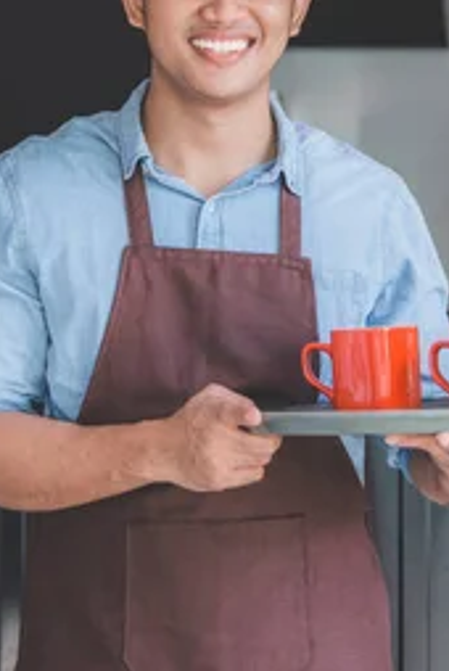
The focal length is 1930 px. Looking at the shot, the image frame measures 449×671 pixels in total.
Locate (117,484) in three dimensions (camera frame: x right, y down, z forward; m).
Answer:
(-0.10, 0.14, 1.78)

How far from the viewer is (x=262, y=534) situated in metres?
1.89

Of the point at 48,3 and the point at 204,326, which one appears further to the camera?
the point at 48,3

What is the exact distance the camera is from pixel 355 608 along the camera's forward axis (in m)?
1.93

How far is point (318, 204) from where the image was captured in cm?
198

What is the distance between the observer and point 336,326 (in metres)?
1.98

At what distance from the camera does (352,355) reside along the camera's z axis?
1808mm

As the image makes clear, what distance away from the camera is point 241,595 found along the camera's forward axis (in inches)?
73.9

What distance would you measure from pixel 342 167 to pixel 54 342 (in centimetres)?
35

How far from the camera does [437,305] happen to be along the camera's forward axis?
6.70ft

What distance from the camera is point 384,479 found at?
288 centimetres

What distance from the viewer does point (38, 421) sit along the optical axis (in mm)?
1820

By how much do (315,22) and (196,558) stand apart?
4119 mm

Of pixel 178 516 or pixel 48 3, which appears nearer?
pixel 178 516

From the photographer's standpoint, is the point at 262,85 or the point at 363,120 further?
the point at 363,120

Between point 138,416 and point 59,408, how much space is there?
87 mm

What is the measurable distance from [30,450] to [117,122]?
39 centimetres

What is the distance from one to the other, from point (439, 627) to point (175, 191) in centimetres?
109

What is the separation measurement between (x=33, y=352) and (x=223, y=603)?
1.01 ft

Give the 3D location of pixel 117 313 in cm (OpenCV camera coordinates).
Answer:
(-11, -2, 190)

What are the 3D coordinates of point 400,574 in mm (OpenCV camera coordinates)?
(256, 348, 2835)
